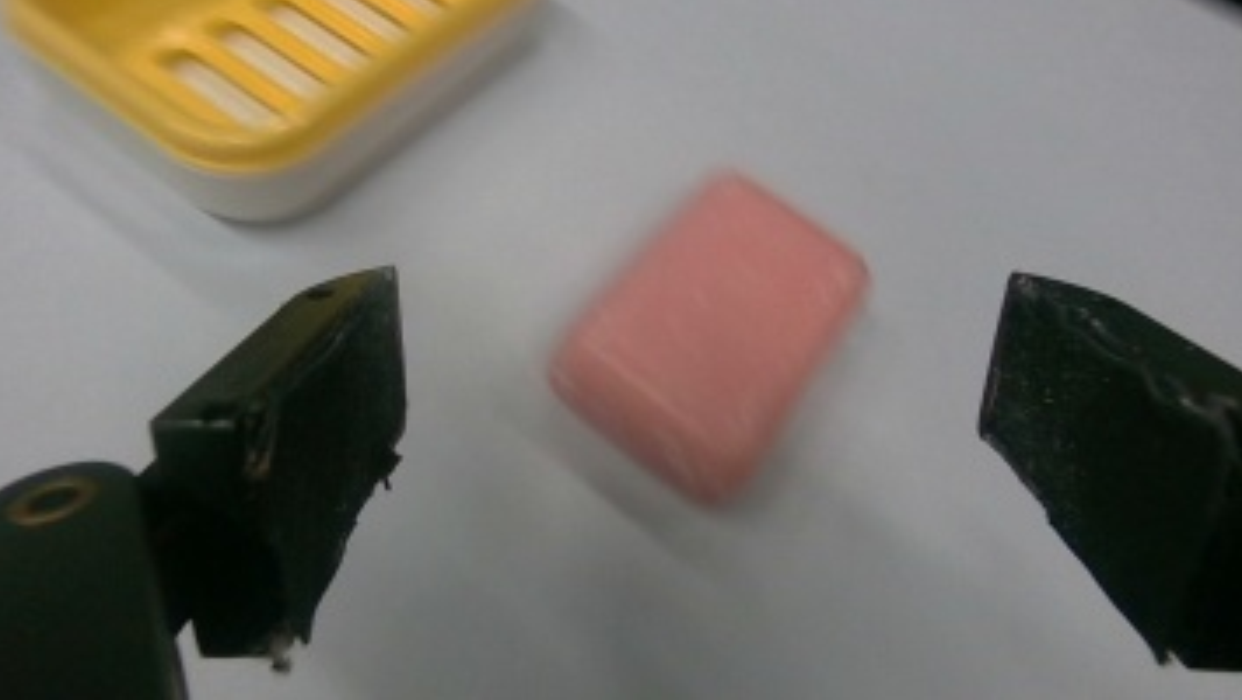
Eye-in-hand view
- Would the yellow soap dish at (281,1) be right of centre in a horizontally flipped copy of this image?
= yes
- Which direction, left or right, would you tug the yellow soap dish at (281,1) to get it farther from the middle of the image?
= left
